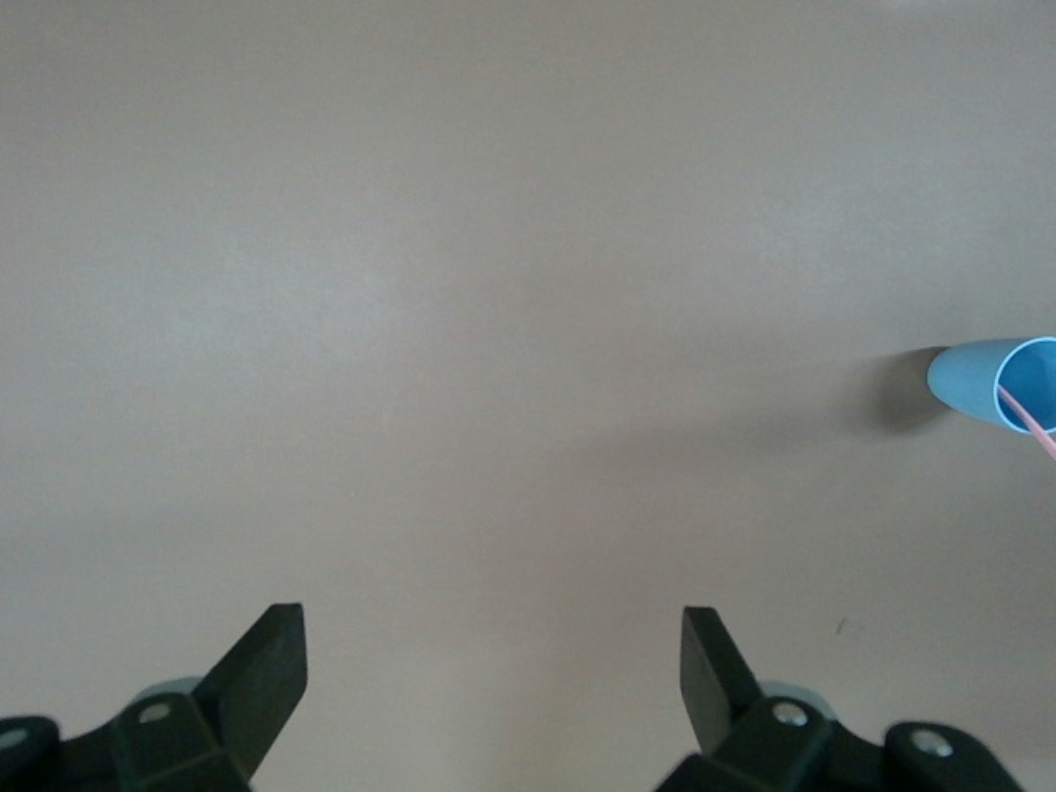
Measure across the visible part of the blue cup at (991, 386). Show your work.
Real size ≈ 7.1 cm
Edge pixels: (991, 340), (991, 423)
Size in the image = 423 - 340 = 83 px
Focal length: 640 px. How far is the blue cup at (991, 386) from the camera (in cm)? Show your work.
Distance from the camera = focal length · real size / size in the image = 640 · 7.1 / 83 = 54.7 cm
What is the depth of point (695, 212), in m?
0.576
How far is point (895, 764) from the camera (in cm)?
9.5
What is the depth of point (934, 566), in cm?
62.6
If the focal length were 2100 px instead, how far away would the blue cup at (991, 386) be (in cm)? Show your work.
Distance from the camera = focal length · real size / size in the image = 2100 · 7.1 / 83 = 179.6 cm
